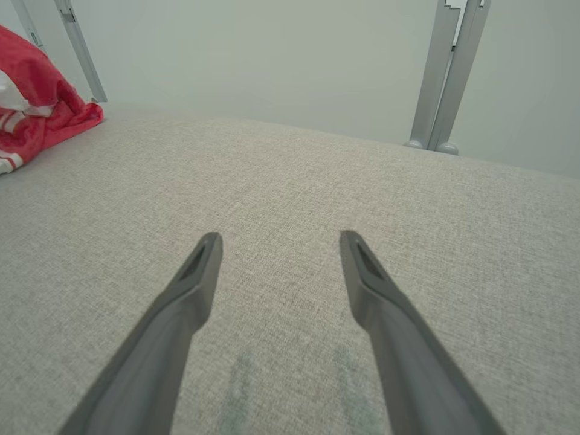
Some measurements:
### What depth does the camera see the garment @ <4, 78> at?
23.0 cm.

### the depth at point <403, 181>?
24.6 cm.

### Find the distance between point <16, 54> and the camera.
23.6 cm.

